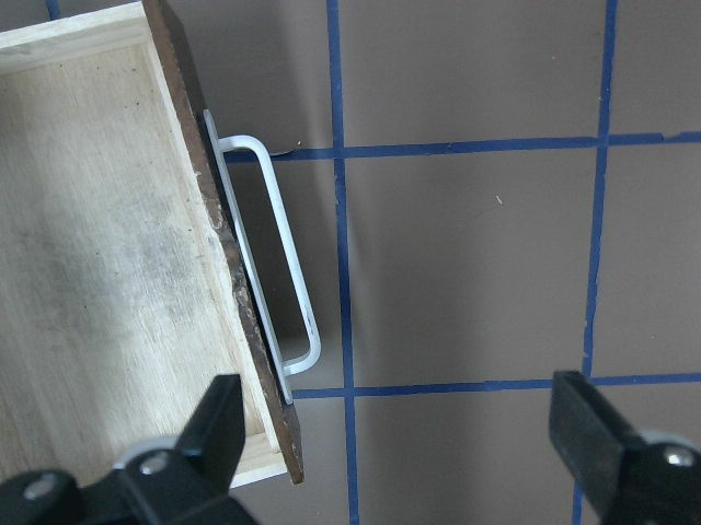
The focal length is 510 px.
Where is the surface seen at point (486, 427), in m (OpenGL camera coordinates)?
(0.130, -0.170, -0.522)

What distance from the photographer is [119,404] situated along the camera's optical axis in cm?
38.5

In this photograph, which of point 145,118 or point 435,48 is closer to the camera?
point 145,118

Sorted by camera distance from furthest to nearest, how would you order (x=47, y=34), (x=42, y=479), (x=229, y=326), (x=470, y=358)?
(x=470, y=358) → (x=229, y=326) → (x=47, y=34) → (x=42, y=479)

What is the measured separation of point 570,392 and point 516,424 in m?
0.424

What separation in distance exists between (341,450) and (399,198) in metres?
0.265

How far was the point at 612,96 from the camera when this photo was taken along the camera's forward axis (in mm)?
447

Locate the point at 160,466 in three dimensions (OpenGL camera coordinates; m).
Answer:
(-0.039, -0.040, -0.101)

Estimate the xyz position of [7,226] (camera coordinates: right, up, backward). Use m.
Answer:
(-0.244, 0.023, -0.354)

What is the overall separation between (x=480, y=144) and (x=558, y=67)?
9.2 centimetres

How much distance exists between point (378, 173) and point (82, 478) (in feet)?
1.132

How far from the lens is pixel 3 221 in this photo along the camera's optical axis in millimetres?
353

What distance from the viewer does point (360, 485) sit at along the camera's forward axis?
0.537 meters

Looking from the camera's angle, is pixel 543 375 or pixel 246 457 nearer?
pixel 246 457

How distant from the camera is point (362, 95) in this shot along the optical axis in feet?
1.477

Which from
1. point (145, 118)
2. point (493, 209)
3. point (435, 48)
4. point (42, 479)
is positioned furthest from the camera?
point (493, 209)

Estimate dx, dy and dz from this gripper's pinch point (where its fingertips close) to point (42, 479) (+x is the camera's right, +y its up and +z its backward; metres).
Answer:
(-0.071, -0.003, 0.063)

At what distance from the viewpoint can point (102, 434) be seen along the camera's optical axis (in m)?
0.387

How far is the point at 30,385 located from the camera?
37.2 centimetres

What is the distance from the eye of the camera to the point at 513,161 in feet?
1.516

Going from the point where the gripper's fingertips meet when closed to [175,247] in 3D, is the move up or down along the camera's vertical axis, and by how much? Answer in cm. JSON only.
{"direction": "up", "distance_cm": 4.8}

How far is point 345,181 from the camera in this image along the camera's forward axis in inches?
18.39

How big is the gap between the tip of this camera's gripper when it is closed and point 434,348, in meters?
0.353

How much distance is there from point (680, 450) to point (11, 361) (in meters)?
0.412

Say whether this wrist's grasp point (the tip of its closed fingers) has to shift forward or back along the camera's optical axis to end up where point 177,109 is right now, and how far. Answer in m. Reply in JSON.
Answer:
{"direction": "forward", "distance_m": 0.136}

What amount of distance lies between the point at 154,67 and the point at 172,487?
297 mm

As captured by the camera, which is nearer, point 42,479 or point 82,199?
point 42,479
